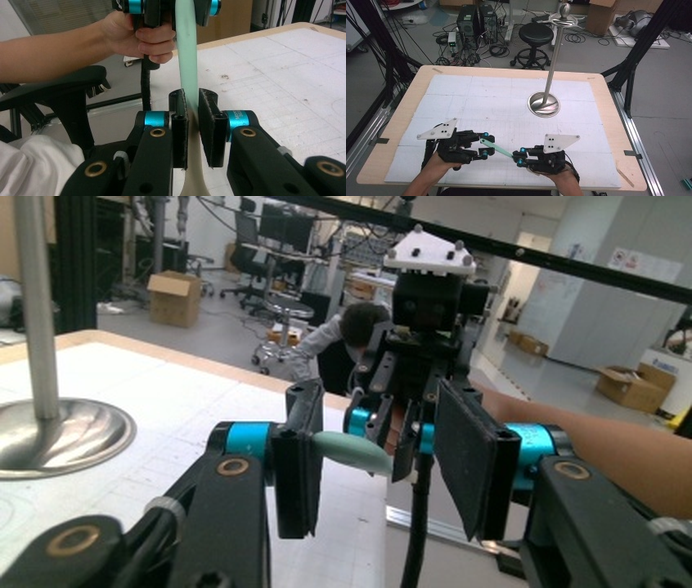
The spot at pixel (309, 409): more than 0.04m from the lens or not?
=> Yes.
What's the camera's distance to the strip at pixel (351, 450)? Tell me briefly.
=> I'd estimate 0.097m.
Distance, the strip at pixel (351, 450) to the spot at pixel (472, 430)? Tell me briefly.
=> The distance is about 0.033m.
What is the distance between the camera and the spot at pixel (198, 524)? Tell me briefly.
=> It's 0.054m away.
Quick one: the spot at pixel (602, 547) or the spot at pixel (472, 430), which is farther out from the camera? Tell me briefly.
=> The spot at pixel (472, 430), it's more distant.
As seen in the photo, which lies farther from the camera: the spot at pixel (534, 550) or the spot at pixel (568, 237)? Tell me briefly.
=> The spot at pixel (568, 237) is deeper.
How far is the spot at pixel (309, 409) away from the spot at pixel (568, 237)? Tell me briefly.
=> It's about 5.328m.
